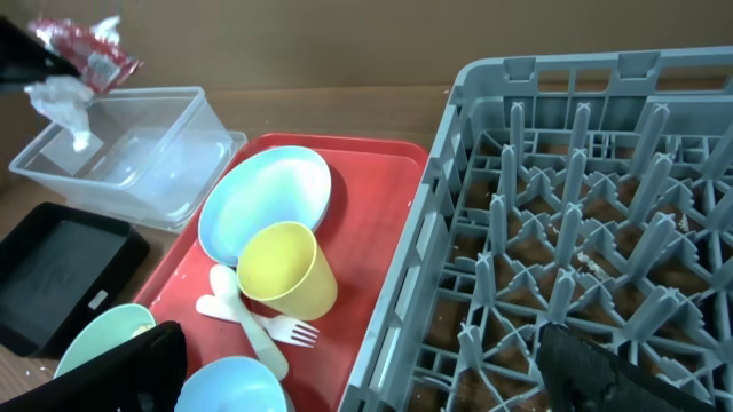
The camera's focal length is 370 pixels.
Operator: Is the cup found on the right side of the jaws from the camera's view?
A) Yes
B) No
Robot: B
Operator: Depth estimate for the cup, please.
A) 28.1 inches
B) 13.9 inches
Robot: B
